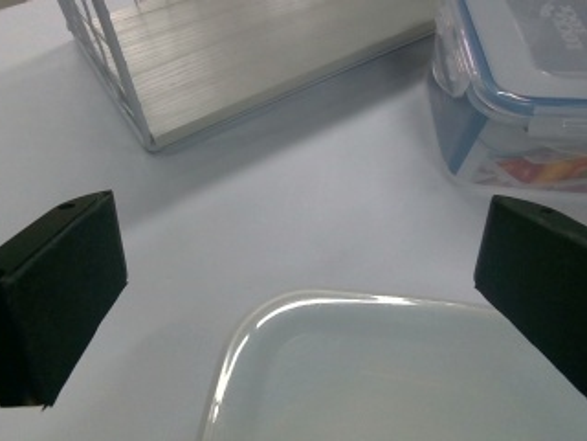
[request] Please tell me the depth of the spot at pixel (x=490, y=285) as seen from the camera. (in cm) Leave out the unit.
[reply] 9.3
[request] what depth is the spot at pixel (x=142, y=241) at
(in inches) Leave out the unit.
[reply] 8.1
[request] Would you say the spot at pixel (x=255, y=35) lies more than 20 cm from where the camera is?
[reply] Yes.
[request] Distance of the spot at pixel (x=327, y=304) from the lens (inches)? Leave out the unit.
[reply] 7.5
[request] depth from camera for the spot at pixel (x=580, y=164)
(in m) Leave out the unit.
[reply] 0.210
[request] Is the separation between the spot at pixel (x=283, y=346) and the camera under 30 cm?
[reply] Yes.
